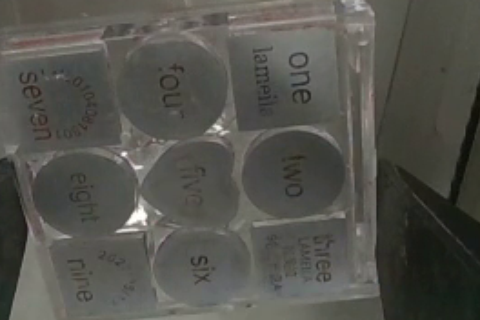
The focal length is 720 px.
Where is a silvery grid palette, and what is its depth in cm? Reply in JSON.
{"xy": [188, 180], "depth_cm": 13.6}
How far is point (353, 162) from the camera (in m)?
0.14
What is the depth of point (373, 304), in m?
0.26
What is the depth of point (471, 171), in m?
0.18
